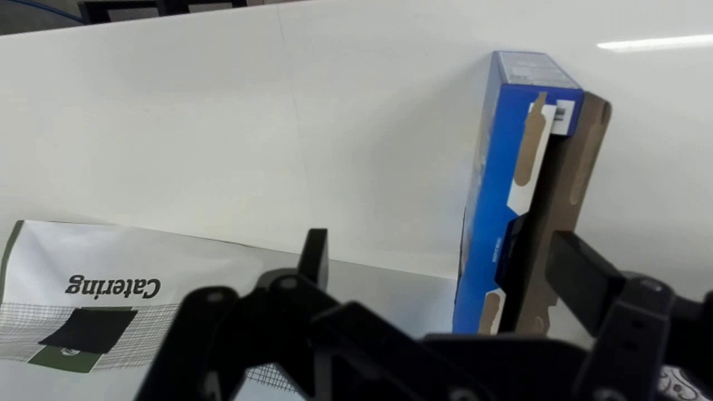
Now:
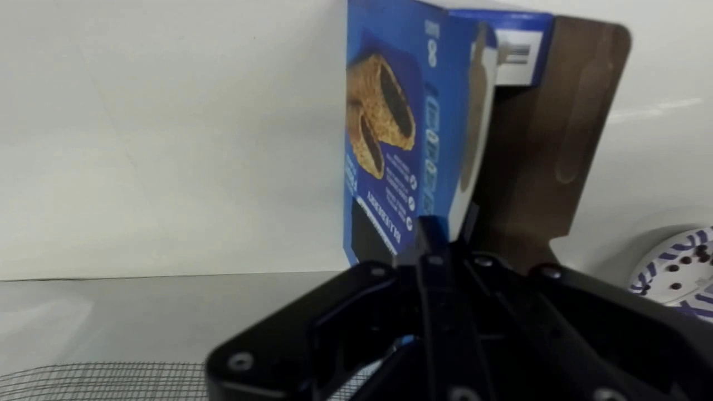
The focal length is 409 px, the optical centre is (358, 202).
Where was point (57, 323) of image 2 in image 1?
[238, 271]
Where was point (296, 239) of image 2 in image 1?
[411, 244]
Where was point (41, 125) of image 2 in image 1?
[257, 135]
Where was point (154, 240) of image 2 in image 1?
[307, 226]
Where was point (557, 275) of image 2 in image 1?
on the gripper
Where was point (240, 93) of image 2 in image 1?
[392, 127]
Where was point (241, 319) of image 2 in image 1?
[362, 296]
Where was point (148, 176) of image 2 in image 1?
[315, 178]
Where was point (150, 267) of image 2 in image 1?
[299, 246]
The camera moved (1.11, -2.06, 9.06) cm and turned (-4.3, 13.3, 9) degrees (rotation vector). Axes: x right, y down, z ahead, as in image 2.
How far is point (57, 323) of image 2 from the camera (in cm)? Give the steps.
Match in image 1: (238, 271)
Lens distortion: small
Corrected for the turn = (238, 271) rotated by (4.3, -13.3, -9) degrees = (139, 272)
Disparity in x = 139 − 57 = 82 px
Pixels from centre = 139 − 358 = -219 px
Depth = (focal length × move right − pixels from centre × move ahead) ÷ disparity = (409 × 1.11 − (-219) × 9.06) ÷ 82 = (453.99 − (-1984.14)) ÷ 82 = 2438.13 ÷ 82 = 29.7 cm
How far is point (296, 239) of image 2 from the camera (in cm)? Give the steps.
Match in image 1: (411, 244)
Lens distortion: small
Corrected for the turn = (411, 244) rotated by (4.3, -13.3, -9) degrees = (319, 212)
Disparity in y = 212 − 239 = -27 px
Pixels from centre = 212 − 202 = 10 px
Depth = (focal length × move down − pixels from centre × move ahead) ÷ disparity = (409 × (-2.06) − 10 × 9.06) ÷ (-27) = (-842.54 − 90.6) ÷ (-27) = -933.14 ÷ (-27) = 34.6 cm
